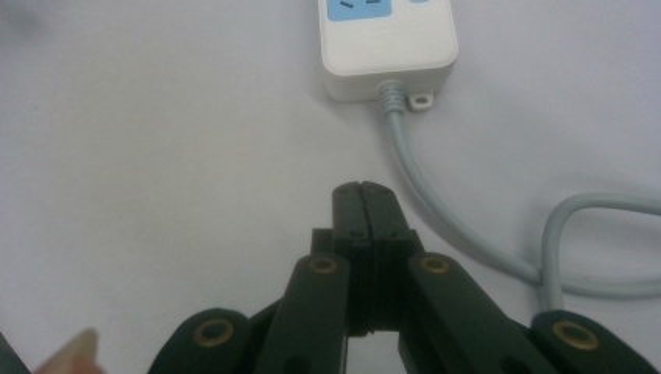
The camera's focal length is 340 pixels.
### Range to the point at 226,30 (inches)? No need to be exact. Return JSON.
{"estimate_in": 9}

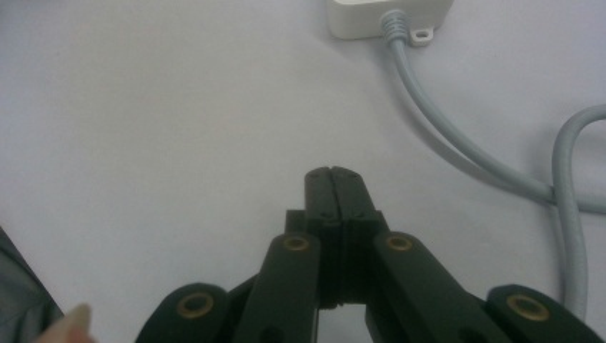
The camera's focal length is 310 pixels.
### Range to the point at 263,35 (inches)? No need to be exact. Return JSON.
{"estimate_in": 8}

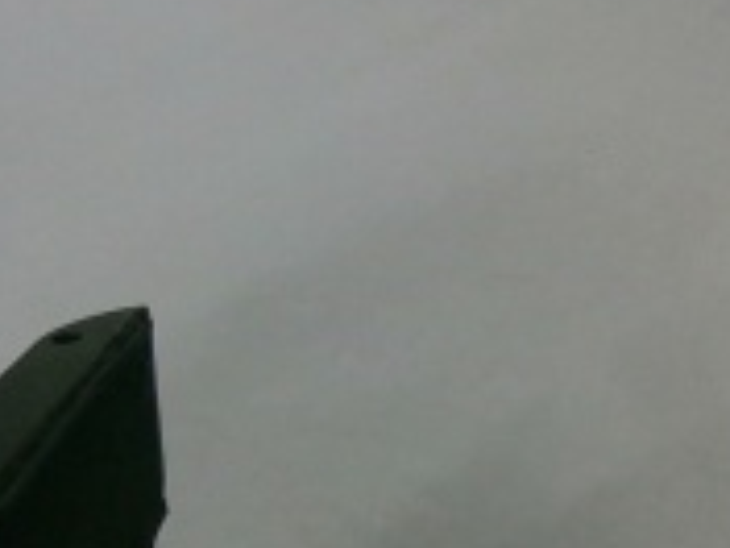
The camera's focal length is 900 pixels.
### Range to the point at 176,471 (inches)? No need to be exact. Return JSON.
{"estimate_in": 6}

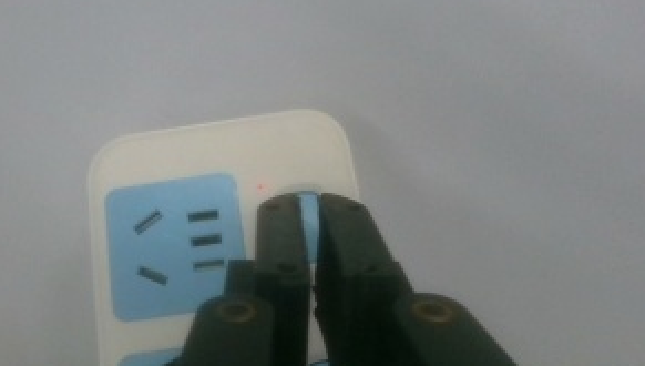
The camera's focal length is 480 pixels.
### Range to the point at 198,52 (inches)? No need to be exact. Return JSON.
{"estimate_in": 7}

